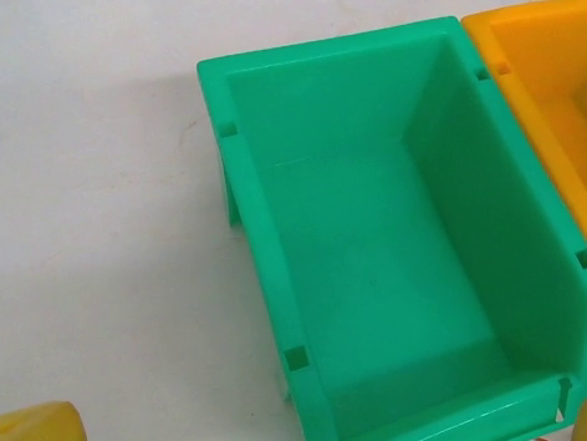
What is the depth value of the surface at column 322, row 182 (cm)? 26.7 cm.
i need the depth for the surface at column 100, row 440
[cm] The camera is 20.9 cm from the surface at column 100, row 440.
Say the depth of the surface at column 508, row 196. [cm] Estimated at 20.0 cm.
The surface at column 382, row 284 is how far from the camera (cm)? Close to 24.4 cm.
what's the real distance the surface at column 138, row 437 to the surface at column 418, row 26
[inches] They're about 8.6 in apart.
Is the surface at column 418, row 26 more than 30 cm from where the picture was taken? no
